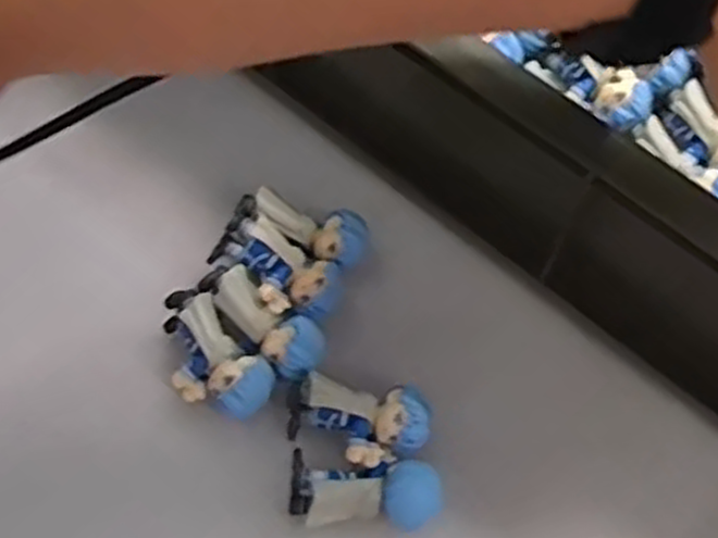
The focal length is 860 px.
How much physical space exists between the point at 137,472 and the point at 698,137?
30.0 centimetres

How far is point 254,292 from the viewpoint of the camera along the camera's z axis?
0.39m

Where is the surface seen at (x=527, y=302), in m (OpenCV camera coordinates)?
(0.081, 0.016, 0.413)

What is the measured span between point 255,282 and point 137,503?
0.11m

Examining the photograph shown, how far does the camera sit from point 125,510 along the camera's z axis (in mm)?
383

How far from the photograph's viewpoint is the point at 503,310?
414 mm

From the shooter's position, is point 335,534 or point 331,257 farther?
point 331,257

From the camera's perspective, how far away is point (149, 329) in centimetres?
41.0

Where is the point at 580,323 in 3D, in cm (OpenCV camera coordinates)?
(10.5, 2.6, 40.4)

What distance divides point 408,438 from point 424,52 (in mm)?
161

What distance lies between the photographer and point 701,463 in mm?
380

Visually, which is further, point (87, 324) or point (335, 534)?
point (87, 324)

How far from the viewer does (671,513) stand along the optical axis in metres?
0.38

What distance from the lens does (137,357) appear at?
40.5 cm

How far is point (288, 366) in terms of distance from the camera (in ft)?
1.26

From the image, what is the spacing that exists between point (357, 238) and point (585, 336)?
0.12 meters

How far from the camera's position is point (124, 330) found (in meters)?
0.41

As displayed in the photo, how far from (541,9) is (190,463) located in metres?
0.26

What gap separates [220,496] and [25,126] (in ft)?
0.62

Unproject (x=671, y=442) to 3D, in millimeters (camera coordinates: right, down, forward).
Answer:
(141, 78, 384)
